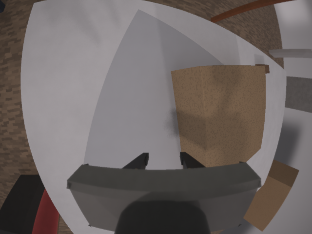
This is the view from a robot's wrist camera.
The actual distance between the box at (220, 112) and the surface at (32, 169) is close to 154cm.
The distance separating the surface at (85, 145) and the surface at (194, 145) is roughly 18cm.
The estimated depth of the box at (220, 112) from the camera is 18cm.
Taking depth into account, the surface at (162, 44) and the surface at (54, 214) are 63cm apart.
Measured from the camera, the surface at (32, 169) is 85cm away.
Between the surface at (144, 148) and the surface at (155, 161), the distance is 4cm.
The depth at the surface at (155, 161) is 25cm.
